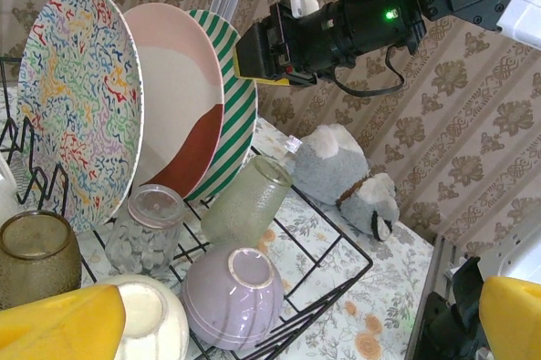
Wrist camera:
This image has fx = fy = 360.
Prompt: For alignment with the lilac bowl at (233, 286), what lateral step should the arm take?
Response: Left: 6.1 cm.

Prompt: Estimate the straight-line distance from the gripper tips to the amber-brown cup at (38, 253).
Response: 26.4 cm.

Prompt: Is the plate at (81, 86) less than 48 cm away from the gripper tips or not?
Response: Yep.

